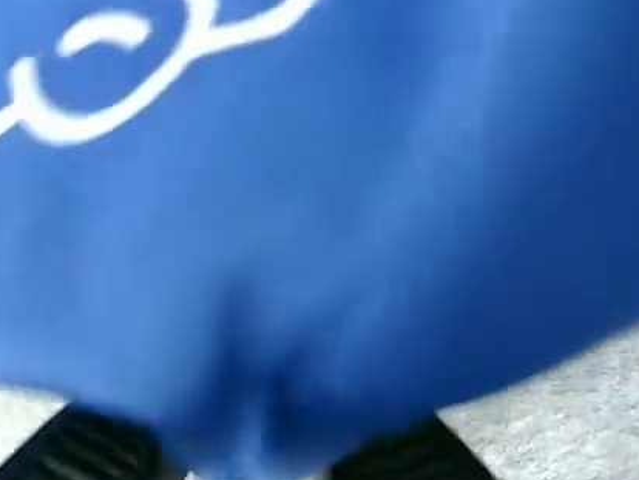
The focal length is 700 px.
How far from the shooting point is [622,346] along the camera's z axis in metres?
0.20

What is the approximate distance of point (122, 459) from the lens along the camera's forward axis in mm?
94

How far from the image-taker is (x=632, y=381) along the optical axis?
0.715 feet

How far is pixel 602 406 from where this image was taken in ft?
0.75

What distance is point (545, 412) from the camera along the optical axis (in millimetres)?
227

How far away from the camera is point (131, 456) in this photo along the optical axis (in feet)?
0.31
